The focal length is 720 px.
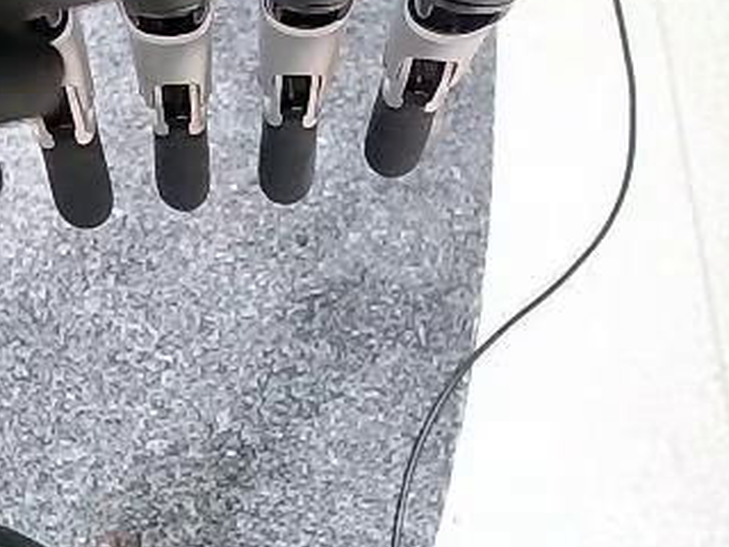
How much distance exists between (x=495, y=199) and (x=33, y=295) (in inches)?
15.57

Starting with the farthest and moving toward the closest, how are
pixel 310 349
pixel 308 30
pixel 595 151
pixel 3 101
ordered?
pixel 595 151 → pixel 310 349 → pixel 308 30 → pixel 3 101

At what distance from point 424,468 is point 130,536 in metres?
0.231

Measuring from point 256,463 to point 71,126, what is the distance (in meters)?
0.417

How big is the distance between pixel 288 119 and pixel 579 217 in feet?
1.866

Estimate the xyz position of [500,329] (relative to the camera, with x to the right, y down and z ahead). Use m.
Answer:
(0.108, 0.048, 0.626)

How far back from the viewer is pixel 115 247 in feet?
1.757

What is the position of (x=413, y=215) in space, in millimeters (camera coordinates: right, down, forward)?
(38, -47, 635)

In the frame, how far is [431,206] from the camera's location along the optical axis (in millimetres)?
644

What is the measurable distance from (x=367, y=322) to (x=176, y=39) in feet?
1.550

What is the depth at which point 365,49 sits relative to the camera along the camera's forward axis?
676mm

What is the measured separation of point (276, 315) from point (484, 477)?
0.676 ft

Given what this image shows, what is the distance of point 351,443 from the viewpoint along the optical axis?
55.4 cm

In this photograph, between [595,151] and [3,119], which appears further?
[595,151]

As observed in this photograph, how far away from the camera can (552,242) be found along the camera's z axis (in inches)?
26.35

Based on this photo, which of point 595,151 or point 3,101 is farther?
point 595,151

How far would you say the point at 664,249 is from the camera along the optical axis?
704mm

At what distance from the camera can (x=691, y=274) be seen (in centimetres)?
70.4

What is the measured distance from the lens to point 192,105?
0.147m

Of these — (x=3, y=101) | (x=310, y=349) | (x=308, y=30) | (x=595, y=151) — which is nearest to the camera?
(x=3, y=101)

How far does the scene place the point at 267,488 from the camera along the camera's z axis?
519 mm

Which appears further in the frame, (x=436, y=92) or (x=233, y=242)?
(x=233, y=242)

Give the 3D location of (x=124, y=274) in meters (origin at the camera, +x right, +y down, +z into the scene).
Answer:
(-0.183, -0.001, 0.531)
